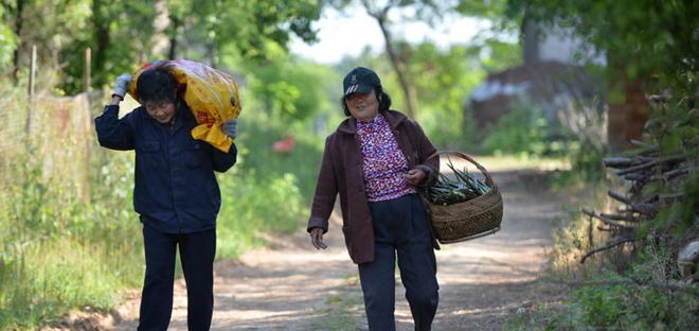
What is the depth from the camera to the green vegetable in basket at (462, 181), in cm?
1256.6
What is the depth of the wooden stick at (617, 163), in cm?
1845.3
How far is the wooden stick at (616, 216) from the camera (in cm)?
1778.9
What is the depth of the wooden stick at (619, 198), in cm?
1778.1
